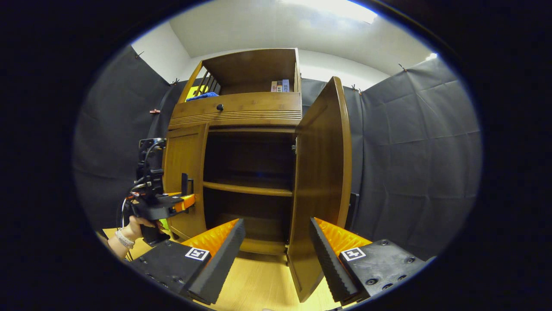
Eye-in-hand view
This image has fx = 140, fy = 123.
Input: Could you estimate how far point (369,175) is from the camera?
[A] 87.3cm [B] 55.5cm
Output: [A] 87.3cm
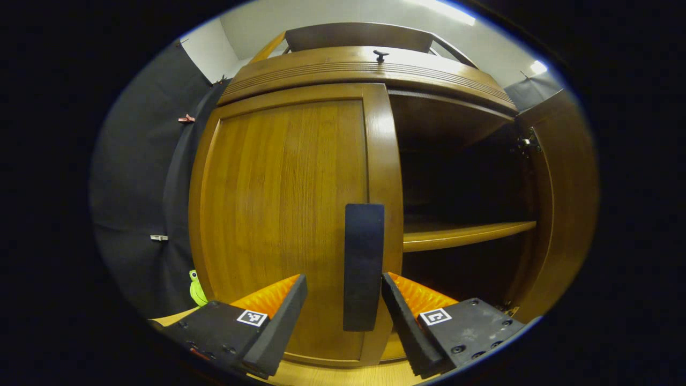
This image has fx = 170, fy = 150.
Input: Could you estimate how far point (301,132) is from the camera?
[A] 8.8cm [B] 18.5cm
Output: [B] 18.5cm
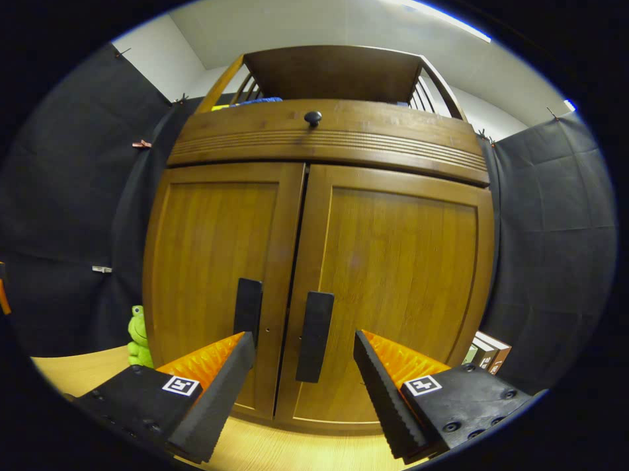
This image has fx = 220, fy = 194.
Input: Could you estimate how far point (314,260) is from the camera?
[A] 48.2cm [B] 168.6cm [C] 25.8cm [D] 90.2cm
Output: [C] 25.8cm
